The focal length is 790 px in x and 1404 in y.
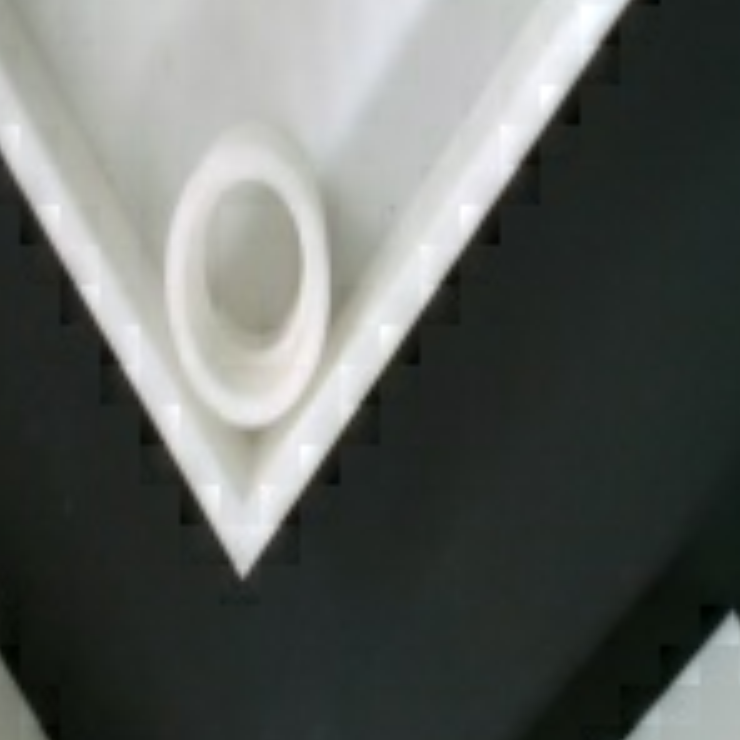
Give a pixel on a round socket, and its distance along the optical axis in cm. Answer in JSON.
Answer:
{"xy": [252, 277], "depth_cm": 18.2}

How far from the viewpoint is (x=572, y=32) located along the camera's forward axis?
0.148m

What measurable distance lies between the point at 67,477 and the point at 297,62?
79 millimetres

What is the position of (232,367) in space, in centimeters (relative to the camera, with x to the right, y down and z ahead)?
(-2.9, 0.0, 16.6)

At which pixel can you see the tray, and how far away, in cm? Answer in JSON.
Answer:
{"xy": [482, 37], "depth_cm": 17.8}

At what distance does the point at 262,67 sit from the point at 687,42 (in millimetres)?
96

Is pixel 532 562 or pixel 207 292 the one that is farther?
pixel 532 562

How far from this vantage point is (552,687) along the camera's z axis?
0.671ft

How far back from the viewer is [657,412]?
0.642 ft

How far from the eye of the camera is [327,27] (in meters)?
0.176

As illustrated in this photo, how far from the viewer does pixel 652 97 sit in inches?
7.27

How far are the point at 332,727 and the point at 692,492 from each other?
0.318 ft

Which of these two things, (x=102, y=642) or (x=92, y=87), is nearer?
(x=92, y=87)

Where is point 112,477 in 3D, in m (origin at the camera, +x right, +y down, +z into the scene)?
(-0.063, 0.015, 0.190)

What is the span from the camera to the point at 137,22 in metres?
0.173

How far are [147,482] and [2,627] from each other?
4.3 cm

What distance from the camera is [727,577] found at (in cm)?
20.4

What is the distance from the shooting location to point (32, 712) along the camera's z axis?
7.76 inches
